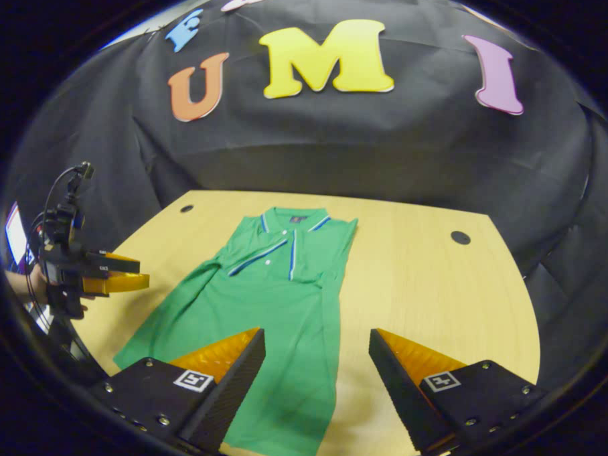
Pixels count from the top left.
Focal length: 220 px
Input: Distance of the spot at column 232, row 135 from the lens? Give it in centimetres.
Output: 60.8
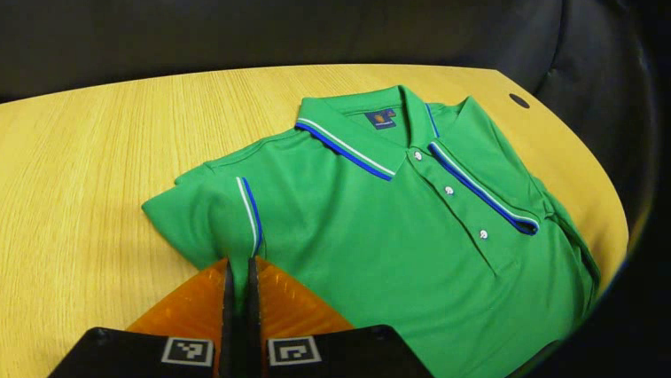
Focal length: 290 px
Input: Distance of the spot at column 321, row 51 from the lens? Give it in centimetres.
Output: 32.9
